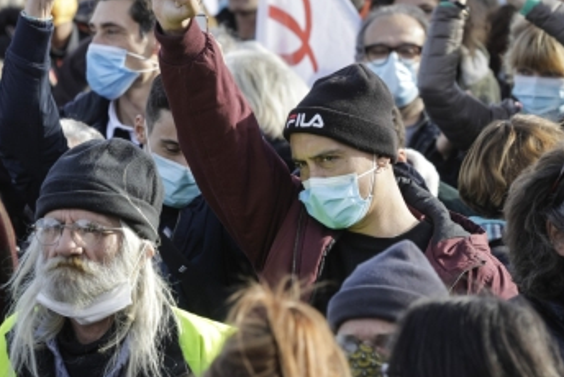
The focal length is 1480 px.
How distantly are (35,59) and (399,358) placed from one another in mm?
2362

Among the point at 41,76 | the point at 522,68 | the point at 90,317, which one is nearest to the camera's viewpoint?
the point at 90,317

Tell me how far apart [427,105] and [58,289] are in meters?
2.47

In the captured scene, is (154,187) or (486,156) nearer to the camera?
(154,187)

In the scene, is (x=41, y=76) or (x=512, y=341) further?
(x=41, y=76)

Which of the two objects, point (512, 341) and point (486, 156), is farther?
point (486, 156)

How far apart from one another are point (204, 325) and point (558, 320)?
0.99 m

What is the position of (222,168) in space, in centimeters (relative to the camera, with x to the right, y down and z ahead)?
(-18, -6, 446)

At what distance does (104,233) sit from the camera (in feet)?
13.8

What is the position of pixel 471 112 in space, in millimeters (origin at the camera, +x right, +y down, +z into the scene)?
(793, -319, 6193)

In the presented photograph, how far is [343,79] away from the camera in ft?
15.1

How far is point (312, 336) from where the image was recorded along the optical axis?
2847 mm

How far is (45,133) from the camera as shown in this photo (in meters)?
5.14

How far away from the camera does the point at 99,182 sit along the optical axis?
4187 millimetres

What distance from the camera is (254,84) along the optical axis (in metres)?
5.67

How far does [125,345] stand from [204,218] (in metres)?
1.08

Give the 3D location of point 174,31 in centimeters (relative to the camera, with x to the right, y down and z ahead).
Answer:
(-31, -46, 436)

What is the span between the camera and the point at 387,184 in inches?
182

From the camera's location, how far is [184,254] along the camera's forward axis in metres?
4.99

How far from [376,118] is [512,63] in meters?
2.10

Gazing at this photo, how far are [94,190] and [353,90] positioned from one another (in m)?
0.89

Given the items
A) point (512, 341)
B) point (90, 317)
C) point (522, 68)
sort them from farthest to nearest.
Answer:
1. point (522, 68)
2. point (90, 317)
3. point (512, 341)

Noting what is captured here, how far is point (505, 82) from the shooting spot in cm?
777
